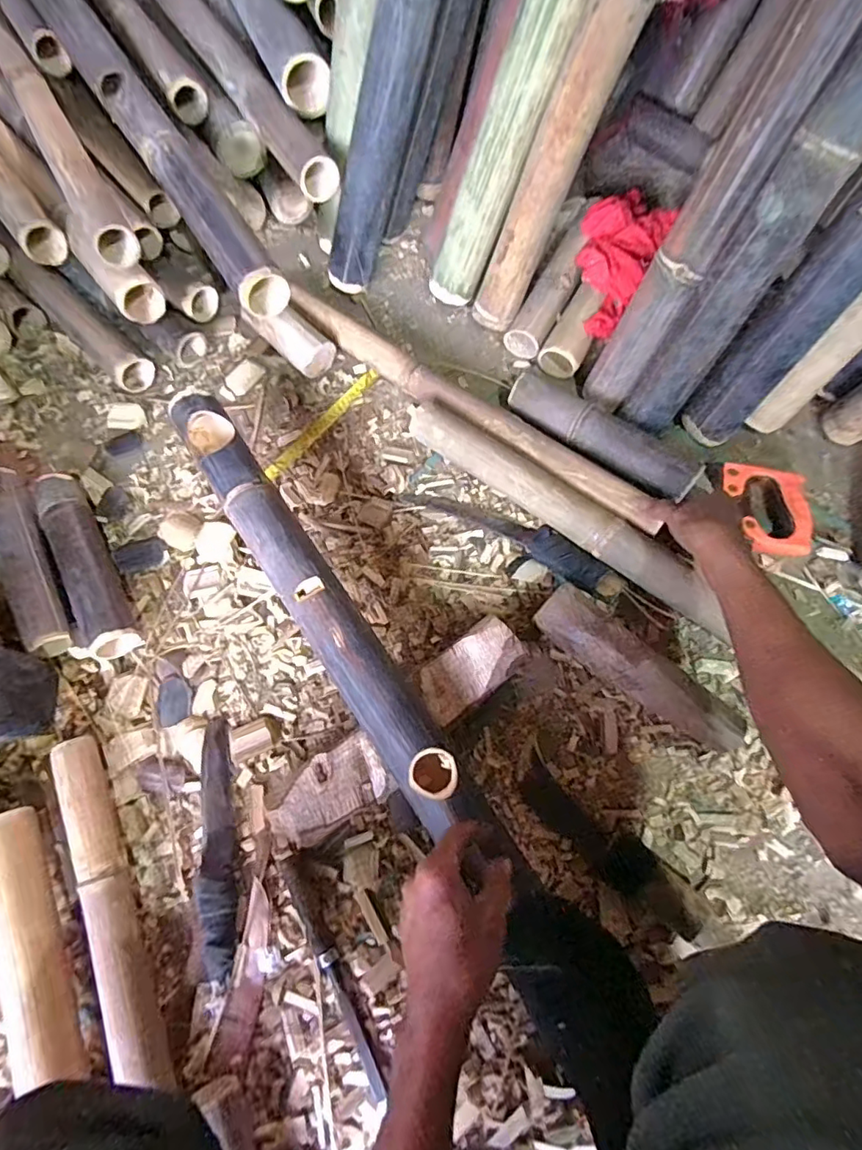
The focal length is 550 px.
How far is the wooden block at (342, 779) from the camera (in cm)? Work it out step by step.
Opposite edges: (274, 843), (519, 641)
Physical size: about 36.0 cm
Apparent size = sqrt((519 - 274)^2 + (843 - 641)^2) = 318 px
Distance = focal length * physical size / apparent size = 550 * 36.0 / 318 = 62.3 cm
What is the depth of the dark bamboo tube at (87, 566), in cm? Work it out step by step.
Opposite edges: (54, 473), (116, 659)
Physical size: about 25.2 cm
Apparent size = sqrt((116 - 54)^2 + (659 - 473)^2) = 196 px
Distance = focal length * physical size / apparent size = 550 * 25.2 / 196 = 70.7 cm
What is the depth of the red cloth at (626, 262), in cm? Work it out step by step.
Opposite edges: (661, 207), (589, 337)
Physical size: about 21.1 cm
Apparent size = sqrt((661 - 589)^2 + (337 - 207)^2) = 149 px
Distance = focal length * physical size / apparent size = 550 * 21.1 / 149 = 77.9 cm
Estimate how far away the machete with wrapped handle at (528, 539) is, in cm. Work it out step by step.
Opposite edges: (406, 495), (618, 596)
Physical size: about 30.5 cm
Apparent size = sqrt((618 - 406)^2 + (596 - 495)^2) = 235 px
Distance = focal length * physical size / apparent size = 550 * 30.5 / 235 = 71.4 cm
